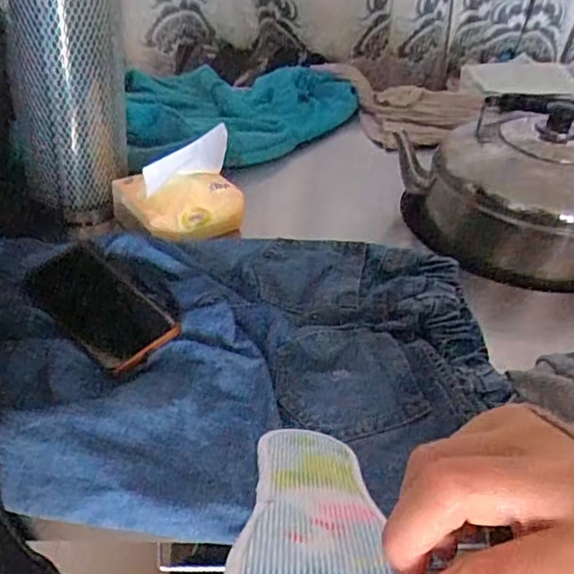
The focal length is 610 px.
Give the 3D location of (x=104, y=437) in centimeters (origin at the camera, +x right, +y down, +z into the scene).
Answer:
(-13.9, 11.4, 46.2)

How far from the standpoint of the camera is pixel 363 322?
575mm

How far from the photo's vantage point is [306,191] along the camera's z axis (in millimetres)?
890

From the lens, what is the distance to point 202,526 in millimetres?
431

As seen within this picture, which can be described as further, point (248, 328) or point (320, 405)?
point (248, 328)

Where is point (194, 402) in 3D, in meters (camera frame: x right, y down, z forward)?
(-0.077, 0.096, 0.510)

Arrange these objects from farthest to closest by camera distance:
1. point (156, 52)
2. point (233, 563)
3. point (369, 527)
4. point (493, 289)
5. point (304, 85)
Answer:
point (156, 52)
point (304, 85)
point (493, 289)
point (369, 527)
point (233, 563)

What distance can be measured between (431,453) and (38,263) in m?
0.488

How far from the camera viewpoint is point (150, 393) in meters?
0.508

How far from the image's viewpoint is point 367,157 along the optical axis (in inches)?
36.92

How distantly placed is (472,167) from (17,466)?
57.8cm

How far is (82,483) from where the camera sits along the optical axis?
17.20 inches

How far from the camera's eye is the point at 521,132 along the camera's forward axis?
735 millimetres

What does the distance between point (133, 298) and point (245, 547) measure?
0.344m

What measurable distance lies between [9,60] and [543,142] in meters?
0.584

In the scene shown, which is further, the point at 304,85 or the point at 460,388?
the point at 304,85

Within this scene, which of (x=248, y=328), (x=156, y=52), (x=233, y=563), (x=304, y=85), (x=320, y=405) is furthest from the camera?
(x=156, y=52)

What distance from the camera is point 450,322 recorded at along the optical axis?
575 mm

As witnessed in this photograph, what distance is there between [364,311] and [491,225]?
18.8 centimetres

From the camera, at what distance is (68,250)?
590 mm

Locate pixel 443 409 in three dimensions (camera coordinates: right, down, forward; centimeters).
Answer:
(12.7, 9.9, 50.3)

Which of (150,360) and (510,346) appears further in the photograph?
(510,346)

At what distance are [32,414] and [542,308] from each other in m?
0.578
